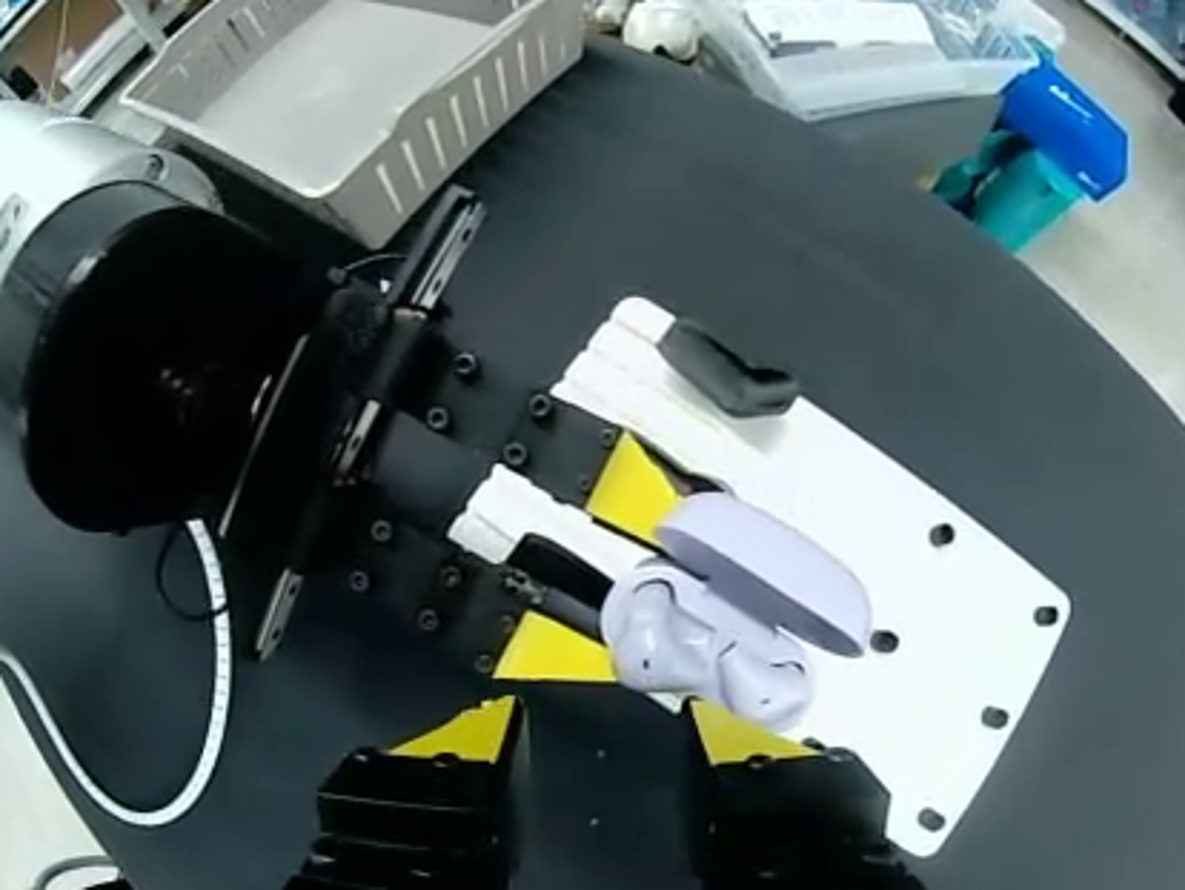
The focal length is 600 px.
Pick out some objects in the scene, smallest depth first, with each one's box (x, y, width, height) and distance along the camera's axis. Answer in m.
1. white plastic board: [555, 298, 516, 558]; 0.256 m
2. teal container: [973, 149, 112, 103]; 0.875 m

